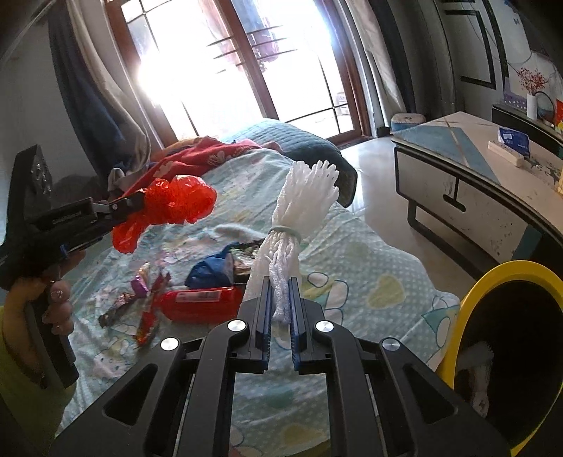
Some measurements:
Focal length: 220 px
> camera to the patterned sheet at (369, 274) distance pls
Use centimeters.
18.4
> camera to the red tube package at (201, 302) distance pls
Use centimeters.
18.8
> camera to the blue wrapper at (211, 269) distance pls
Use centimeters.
22.3
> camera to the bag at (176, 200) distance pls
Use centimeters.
18.5
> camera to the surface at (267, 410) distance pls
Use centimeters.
11.9
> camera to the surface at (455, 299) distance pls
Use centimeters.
15.7
